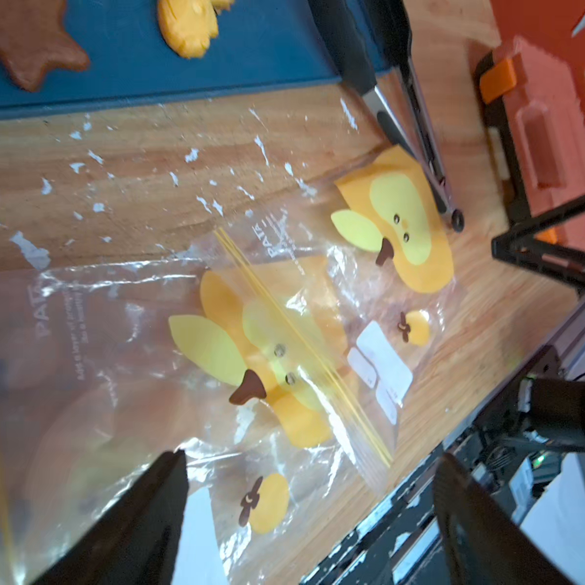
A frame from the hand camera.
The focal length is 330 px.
### The brown star at (x=17, y=29) would fall on which page of a book spread, left or right, if the image is printed as-is? Answer in JSON.
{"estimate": "left"}

### Scanning sideways across the image, starting from which edge, left or right, would the brown star at (x=17, y=29) turn up sooner? Answer in JSON.
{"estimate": "left"}

